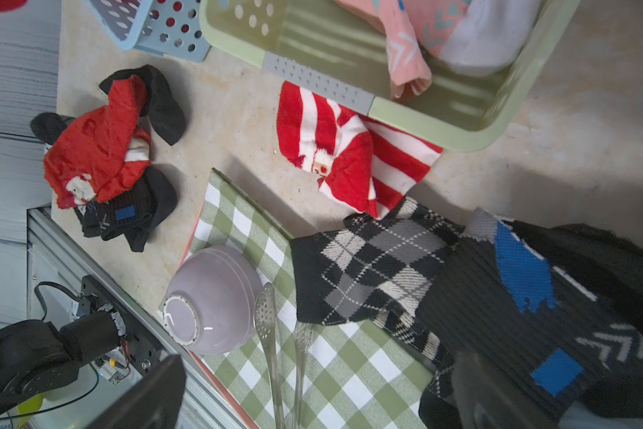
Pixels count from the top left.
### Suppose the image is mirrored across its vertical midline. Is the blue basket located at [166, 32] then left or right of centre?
Right.

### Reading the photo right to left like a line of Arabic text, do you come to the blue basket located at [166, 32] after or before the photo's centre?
After.

